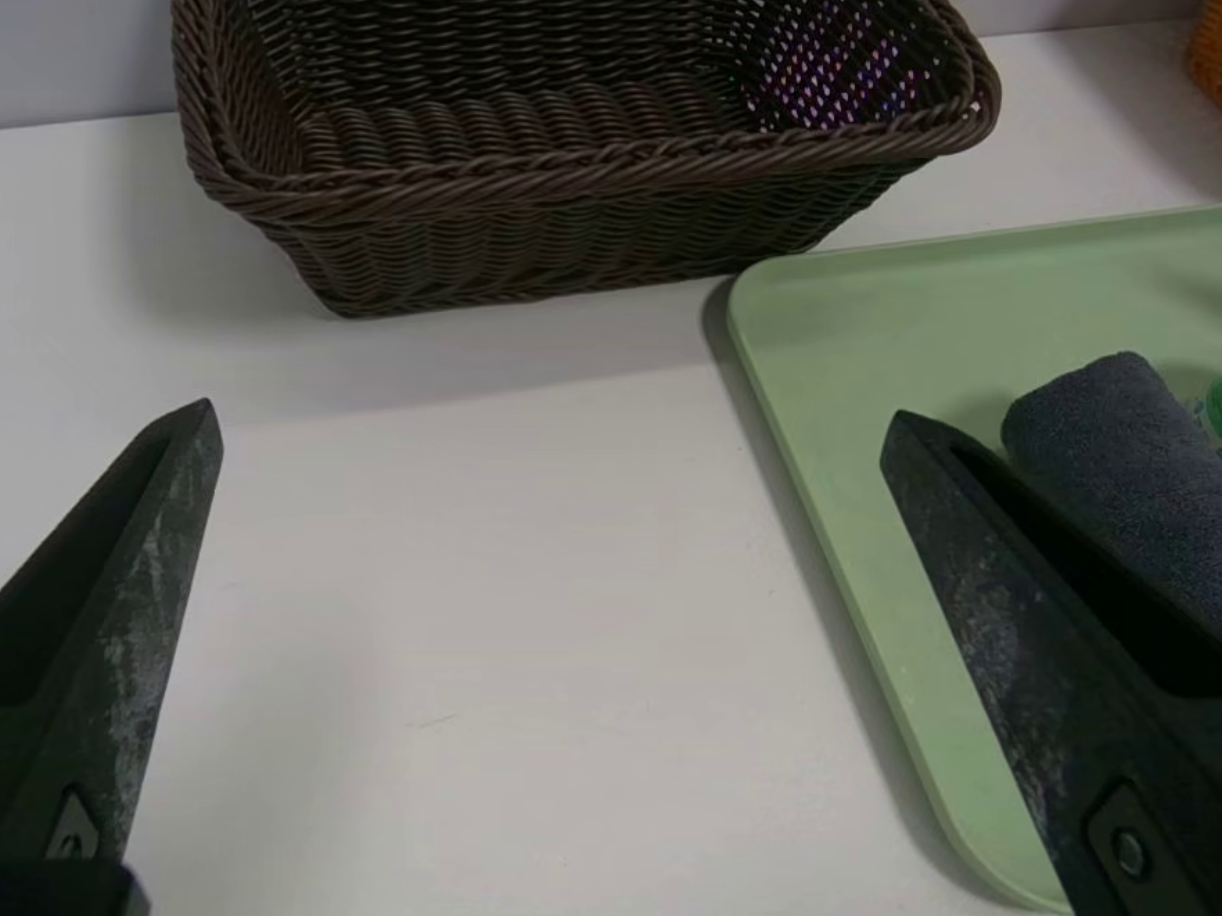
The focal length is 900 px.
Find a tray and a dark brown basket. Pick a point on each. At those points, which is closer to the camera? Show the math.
Tray: pixel (933, 326), depth: about 39.1 cm
Dark brown basket: pixel (502, 128), depth: about 44.7 cm
Depths: 39.1 < 44.7
Closer: tray
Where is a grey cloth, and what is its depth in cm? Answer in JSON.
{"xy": [1106, 439], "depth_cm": 30.5}
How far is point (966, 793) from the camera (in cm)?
28.1
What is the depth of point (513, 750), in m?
0.290
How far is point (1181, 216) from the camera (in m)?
0.421
